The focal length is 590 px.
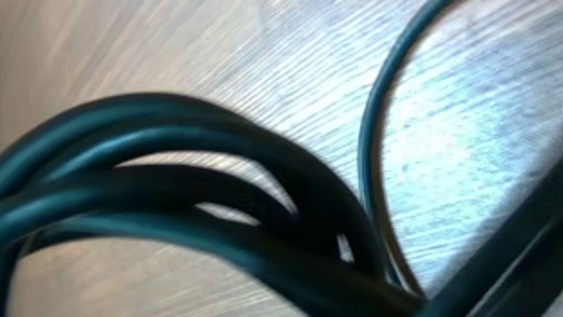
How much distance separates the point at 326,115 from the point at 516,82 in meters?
0.09

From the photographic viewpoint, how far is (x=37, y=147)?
0.08 metres

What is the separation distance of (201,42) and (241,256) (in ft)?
0.91

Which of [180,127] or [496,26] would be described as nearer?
[180,127]

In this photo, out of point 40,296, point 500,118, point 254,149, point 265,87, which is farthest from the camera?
point 40,296

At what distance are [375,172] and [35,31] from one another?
1.486 ft

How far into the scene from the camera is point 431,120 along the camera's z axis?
218 millimetres

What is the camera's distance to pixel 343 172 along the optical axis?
256 mm

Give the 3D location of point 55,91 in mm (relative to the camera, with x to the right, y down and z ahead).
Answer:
(-208, -61, 536)

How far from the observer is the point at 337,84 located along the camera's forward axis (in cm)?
25.6

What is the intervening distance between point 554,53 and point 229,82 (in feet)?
0.58

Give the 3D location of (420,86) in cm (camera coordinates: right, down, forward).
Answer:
(5.2, -2.7, 22.2)

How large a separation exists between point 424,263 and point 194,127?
163mm

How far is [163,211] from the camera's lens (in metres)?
0.08

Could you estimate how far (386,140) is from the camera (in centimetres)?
23.5

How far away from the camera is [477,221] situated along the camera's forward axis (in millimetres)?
205

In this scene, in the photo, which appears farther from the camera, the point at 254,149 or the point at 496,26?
the point at 496,26

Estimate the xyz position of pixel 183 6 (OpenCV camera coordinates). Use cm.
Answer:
(-5.8, -9.0, 35.3)

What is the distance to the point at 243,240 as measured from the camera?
77 millimetres

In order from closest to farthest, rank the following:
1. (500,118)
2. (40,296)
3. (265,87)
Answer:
(500,118) < (265,87) < (40,296)

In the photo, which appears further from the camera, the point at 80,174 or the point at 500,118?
the point at 500,118

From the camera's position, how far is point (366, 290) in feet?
0.25

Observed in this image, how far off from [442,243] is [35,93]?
0.48 meters
